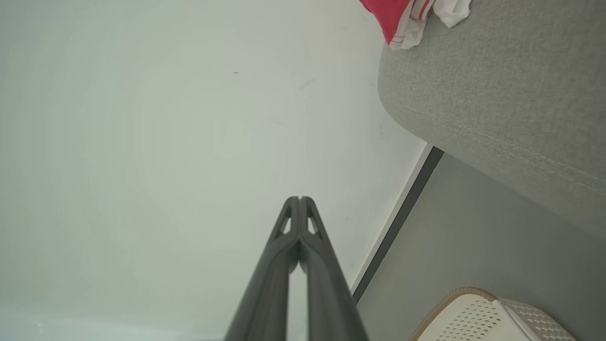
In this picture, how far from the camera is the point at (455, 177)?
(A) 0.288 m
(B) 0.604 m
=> (B)
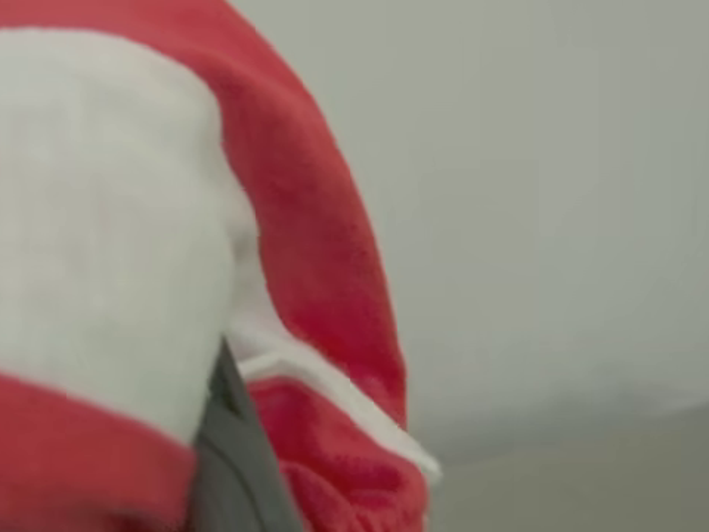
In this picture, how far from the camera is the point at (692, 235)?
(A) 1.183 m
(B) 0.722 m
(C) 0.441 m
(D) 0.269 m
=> (B)
